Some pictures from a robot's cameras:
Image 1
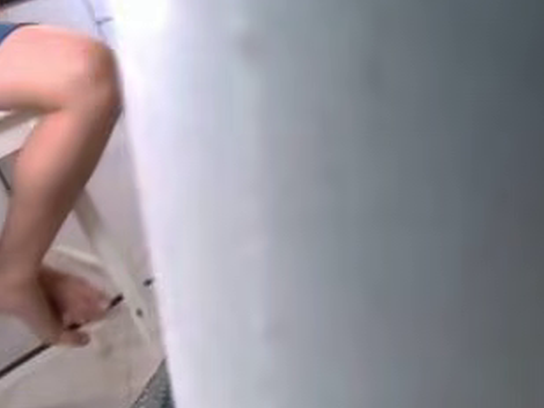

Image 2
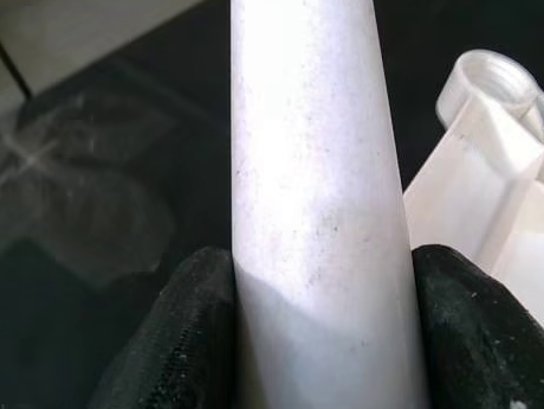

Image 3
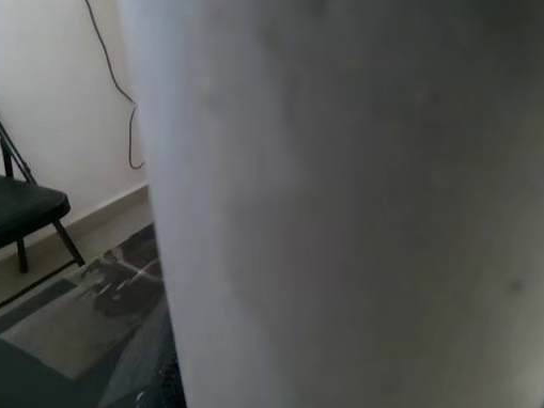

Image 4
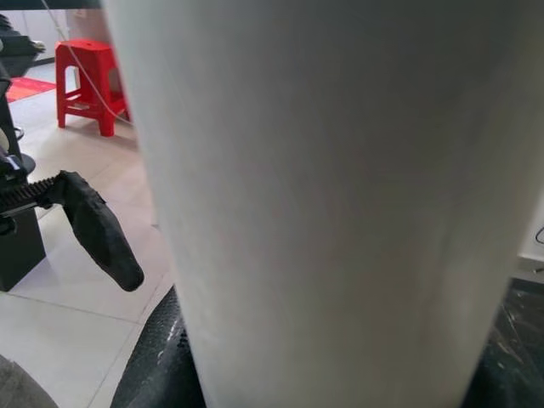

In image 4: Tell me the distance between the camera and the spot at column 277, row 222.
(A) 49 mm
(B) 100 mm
(A) 49 mm
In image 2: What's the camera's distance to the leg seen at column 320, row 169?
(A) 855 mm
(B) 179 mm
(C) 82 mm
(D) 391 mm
(C) 82 mm
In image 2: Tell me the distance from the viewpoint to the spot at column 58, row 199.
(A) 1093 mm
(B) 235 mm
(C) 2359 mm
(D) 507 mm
(B) 235 mm
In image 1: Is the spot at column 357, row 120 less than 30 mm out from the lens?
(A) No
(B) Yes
(A) No
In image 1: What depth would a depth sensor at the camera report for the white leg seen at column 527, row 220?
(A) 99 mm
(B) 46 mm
(B) 46 mm
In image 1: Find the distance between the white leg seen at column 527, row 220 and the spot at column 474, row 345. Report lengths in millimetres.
10 mm
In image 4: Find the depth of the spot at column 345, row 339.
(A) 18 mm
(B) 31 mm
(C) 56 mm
(C) 56 mm
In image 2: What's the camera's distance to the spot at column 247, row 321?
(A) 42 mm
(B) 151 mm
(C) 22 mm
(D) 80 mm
(D) 80 mm
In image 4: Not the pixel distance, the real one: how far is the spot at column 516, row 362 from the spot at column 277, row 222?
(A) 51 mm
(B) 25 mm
(A) 51 mm
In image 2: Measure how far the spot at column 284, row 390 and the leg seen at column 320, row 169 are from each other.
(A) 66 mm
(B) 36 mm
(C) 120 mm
(B) 36 mm
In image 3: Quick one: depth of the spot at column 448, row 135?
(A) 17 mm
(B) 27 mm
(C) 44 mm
(C) 44 mm
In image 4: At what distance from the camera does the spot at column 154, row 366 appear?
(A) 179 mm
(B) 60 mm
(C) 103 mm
(B) 60 mm
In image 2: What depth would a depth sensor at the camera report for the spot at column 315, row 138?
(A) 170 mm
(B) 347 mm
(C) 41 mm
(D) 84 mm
(D) 84 mm
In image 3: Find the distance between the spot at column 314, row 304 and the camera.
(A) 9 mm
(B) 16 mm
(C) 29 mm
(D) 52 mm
(D) 52 mm
